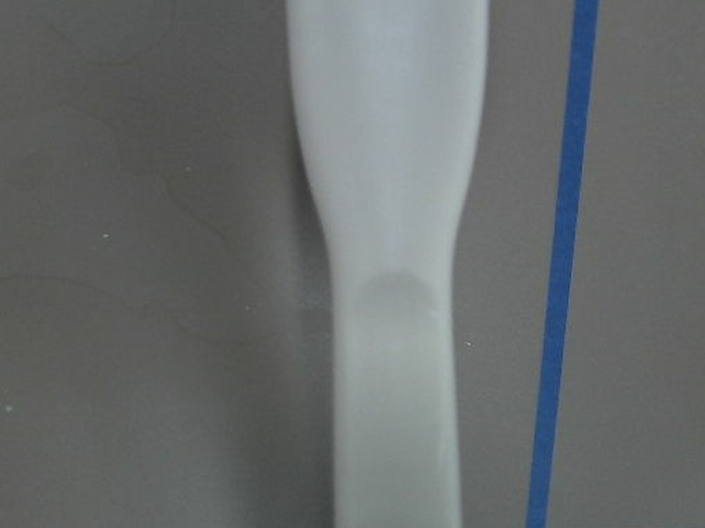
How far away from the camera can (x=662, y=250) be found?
0.964ft

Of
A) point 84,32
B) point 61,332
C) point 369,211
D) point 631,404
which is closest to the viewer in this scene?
point 369,211

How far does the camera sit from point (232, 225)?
0.921ft

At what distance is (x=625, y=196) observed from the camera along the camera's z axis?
286mm

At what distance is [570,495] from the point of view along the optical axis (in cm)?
32.8

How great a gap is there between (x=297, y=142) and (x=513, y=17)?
0.340 feet

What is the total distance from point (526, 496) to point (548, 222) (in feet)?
0.46

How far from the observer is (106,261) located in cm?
28.3

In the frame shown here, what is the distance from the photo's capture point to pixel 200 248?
283 millimetres

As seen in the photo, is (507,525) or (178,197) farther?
(507,525)

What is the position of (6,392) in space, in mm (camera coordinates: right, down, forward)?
(-163, 60, 298)

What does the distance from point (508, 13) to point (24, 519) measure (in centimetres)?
32.9

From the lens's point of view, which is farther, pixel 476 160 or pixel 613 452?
pixel 613 452

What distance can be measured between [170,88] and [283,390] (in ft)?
0.48

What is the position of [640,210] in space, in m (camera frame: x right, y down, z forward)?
(0.129, -0.024, 0.288)

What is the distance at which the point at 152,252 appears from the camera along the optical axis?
0.926ft

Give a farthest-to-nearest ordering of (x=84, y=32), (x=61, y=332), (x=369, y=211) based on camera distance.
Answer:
(x=61, y=332) → (x=84, y=32) → (x=369, y=211)

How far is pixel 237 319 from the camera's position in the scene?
0.29 m

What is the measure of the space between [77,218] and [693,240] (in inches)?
10.85

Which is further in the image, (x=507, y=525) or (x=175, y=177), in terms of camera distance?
(x=507, y=525)

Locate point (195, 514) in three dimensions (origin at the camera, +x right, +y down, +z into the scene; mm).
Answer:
(-78, 125, 320)

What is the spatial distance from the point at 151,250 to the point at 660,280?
232 millimetres

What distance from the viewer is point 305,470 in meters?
0.32
